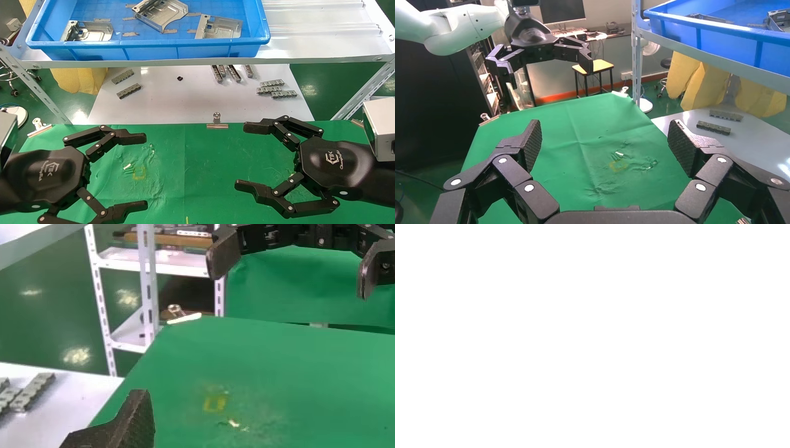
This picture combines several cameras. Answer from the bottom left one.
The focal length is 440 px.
3D distance between pixel x=19, y=381 and pixel x=88, y=407 (meters) = 0.164
distance from camera to pixel x=356, y=440 (meters) = 0.565
Euclidean pixel x=13, y=226–pixel x=356, y=440 (meters) = 0.484
shallower of pixel x=13, y=226 and pixel x=229, y=289 = pixel x=13, y=226
distance from camera to pixel x=19, y=381 (meters) = 0.889
pixel x=88, y=407/pixel x=171, y=237 farther from lens = pixel x=171, y=237
